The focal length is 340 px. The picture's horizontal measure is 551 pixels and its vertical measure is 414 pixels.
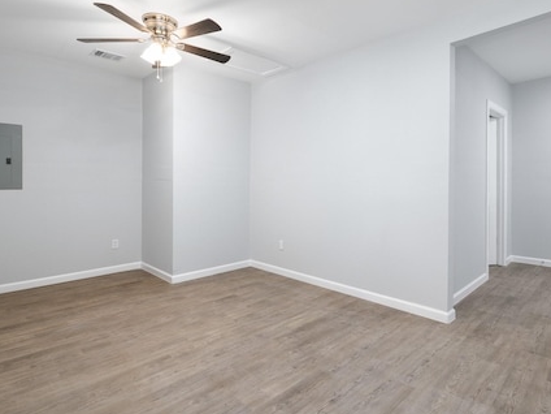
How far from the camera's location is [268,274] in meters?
4.83

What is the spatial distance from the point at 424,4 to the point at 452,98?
0.84m

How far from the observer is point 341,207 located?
12.9ft

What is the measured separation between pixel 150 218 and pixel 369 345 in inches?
137

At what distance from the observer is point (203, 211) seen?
4.72 m

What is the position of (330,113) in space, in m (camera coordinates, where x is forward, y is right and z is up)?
(3.94, 0.67, 1.11)

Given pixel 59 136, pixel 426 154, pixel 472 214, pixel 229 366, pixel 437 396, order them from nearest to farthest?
1. pixel 437 396
2. pixel 229 366
3. pixel 426 154
4. pixel 472 214
5. pixel 59 136

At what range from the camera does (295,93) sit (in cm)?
438

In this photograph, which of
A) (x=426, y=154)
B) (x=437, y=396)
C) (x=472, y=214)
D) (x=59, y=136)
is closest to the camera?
(x=437, y=396)

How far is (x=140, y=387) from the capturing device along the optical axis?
2315 mm

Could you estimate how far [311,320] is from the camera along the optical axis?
322 centimetres

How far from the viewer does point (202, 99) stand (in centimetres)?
456

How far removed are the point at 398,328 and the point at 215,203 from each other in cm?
287

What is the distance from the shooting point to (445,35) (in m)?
2.83

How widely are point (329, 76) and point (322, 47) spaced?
38 centimetres

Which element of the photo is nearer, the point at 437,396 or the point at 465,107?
the point at 437,396

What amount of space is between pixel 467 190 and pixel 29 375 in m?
4.03

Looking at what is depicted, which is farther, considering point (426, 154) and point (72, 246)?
point (72, 246)

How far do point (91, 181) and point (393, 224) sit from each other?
12.7ft

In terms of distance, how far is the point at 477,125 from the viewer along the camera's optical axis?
3.70 metres

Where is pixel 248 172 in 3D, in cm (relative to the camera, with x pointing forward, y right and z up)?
(517, -37, 54)

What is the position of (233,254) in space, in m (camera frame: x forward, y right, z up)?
(5.07, -0.58, -0.66)

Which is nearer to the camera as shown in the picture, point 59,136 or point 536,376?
point 536,376
